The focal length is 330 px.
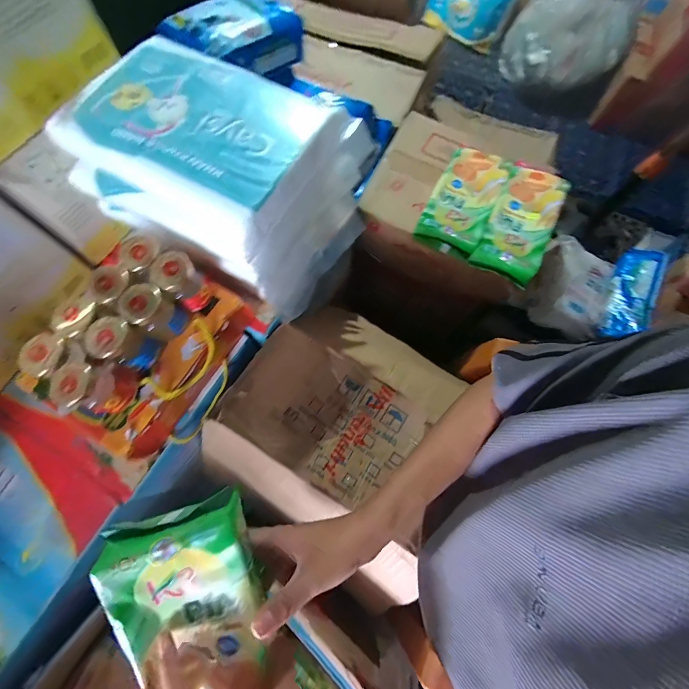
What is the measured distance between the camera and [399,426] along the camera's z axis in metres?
0.513

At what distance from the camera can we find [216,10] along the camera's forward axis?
58.6 cm

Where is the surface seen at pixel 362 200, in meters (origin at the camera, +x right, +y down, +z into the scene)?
(0.036, -0.289, 0.659)

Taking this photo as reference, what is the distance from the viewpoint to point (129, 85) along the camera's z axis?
1.288ft

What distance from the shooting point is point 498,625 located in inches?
10.10

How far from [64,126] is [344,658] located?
76.4 centimetres

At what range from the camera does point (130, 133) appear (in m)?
0.371

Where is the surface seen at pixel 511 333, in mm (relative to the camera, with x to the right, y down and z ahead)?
(375, -24, 739)

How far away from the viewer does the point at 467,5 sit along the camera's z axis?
4.782ft

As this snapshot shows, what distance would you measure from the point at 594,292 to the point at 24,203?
0.981 m

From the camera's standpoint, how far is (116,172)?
1.279ft

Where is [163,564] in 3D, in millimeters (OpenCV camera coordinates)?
(-149, 181, 272)

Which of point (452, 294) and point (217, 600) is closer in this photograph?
point (217, 600)

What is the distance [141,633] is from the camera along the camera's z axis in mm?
275

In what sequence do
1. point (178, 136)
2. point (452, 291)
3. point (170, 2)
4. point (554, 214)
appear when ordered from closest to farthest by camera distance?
point (178, 136)
point (554, 214)
point (452, 291)
point (170, 2)

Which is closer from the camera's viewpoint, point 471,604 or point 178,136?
point 471,604

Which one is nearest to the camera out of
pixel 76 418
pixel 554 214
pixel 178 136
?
pixel 178 136

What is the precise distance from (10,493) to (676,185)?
6.498 ft

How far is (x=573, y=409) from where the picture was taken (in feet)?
0.808

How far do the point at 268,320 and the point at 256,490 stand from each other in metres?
0.270

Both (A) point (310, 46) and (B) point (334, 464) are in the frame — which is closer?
(B) point (334, 464)

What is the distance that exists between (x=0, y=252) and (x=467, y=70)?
77.58 inches

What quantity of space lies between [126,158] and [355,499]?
50.5 cm
